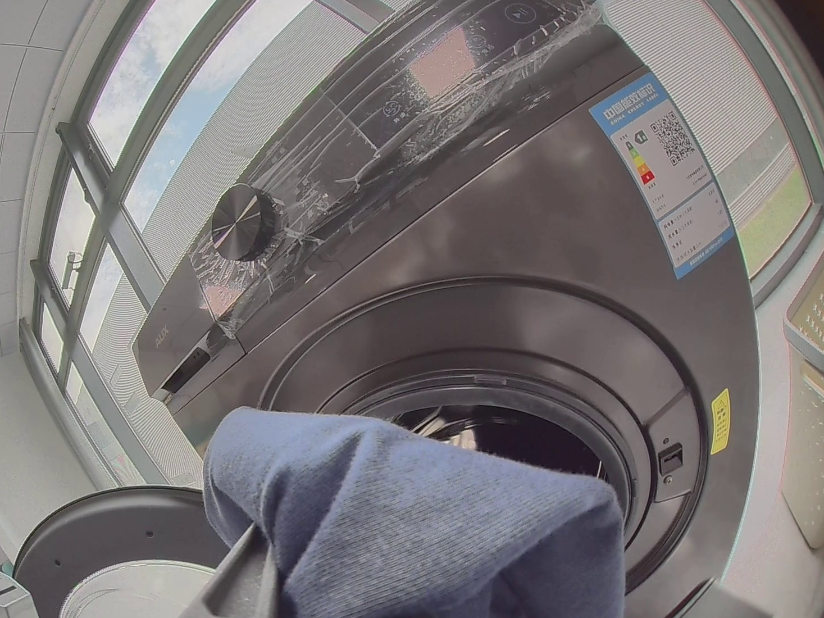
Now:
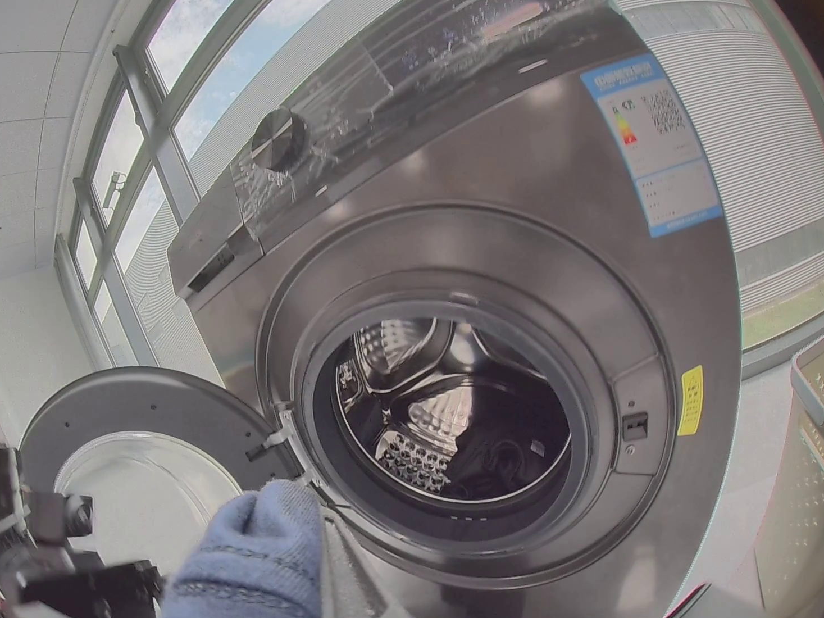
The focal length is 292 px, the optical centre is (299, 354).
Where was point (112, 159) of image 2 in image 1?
[66, 239]
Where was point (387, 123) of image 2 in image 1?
[374, 194]
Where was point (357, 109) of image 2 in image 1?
[336, 179]
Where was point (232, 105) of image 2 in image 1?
[178, 173]
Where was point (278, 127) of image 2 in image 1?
[241, 207]
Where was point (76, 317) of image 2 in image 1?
[49, 401]
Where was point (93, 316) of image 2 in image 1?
[66, 398]
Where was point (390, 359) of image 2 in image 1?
hidden
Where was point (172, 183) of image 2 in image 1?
[127, 257]
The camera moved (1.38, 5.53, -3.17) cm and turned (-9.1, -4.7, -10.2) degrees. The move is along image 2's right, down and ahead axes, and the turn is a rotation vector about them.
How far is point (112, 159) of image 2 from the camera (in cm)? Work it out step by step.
Same point in image 1: (66, 239)
Lens distortion: too large to triangulate
Estimated depth ≈ 185.4 cm
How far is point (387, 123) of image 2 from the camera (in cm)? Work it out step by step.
Same point in image 1: (374, 194)
Lens distortion: too large to triangulate
Estimated depth ≈ 17.3 cm
